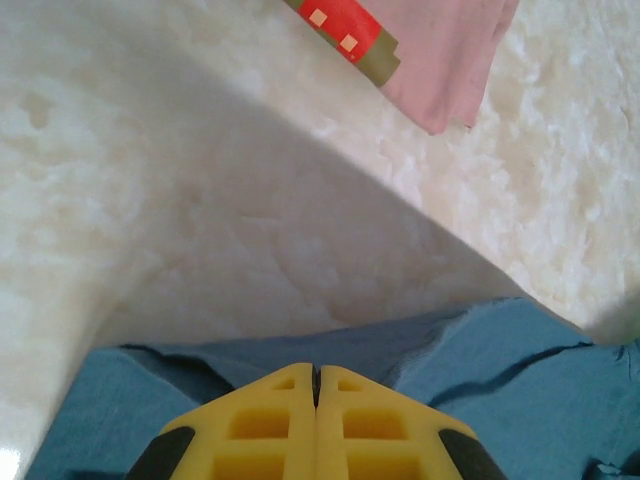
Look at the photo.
The distance between the lens and point (365, 322) is 24.5 cm.
From where the picture was taken, point (331, 15) is about 19.7 cm away.
Point (109, 406) is at a depth of 17.9 cm.
The distance between the lens and point (32, 443) is 16.6 cm.
In this image, the depth of point (88, 300) is roughly 17.3 cm.
As the crow flies, point (331, 15) to point (32, 443) is 24.1 cm.
Point (113, 209) appears at a camera distance of 17.6 cm.
